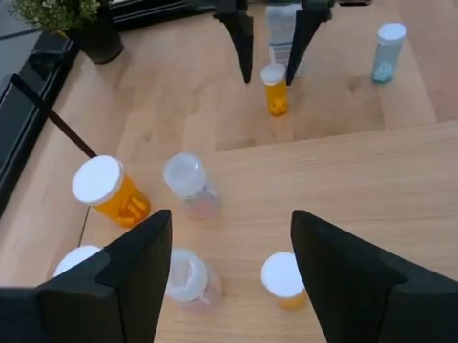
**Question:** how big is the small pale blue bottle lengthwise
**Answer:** 6.7 cm.

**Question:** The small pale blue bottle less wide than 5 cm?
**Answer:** Yes.

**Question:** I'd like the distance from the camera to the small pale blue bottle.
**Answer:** 31.0 cm.

